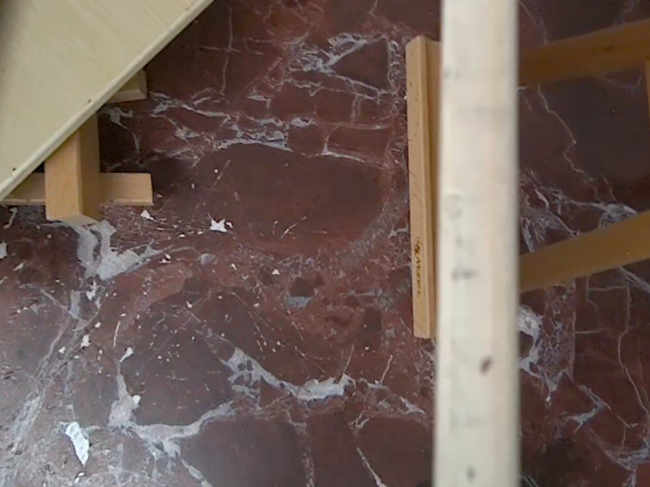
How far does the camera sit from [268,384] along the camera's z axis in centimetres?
45.3

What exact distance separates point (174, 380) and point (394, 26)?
291 mm

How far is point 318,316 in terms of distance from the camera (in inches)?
17.77

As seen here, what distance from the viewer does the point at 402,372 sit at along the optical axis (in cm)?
44.4

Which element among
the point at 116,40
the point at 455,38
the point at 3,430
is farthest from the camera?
the point at 3,430

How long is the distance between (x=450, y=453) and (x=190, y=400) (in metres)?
0.406

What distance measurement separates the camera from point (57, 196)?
0.410 m

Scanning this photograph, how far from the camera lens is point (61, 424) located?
1.521 ft

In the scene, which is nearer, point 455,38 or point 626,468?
point 455,38

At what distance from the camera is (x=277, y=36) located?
46.1 cm

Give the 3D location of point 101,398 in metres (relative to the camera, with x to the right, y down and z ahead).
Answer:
(-0.143, 0.095, 0.462)

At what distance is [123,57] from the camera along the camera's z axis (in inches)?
15.69

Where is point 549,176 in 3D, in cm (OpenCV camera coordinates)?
(17.9, -4.8, 43.8)

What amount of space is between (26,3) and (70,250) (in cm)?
15.7

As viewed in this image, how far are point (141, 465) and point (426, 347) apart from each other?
0.205m

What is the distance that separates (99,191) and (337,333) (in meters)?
0.183

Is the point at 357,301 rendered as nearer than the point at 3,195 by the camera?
No

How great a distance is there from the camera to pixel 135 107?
1.539ft

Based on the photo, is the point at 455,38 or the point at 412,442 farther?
the point at 412,442

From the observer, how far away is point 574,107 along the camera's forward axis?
1.438 ft

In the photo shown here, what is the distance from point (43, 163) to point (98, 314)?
0.107m

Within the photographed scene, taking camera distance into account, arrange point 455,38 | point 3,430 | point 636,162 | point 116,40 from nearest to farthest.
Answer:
1. point 455,38
2. point 116,40
3. point 636,162
4. point 3,430

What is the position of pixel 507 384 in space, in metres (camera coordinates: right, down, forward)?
(0.022, 0.016, 0.069)
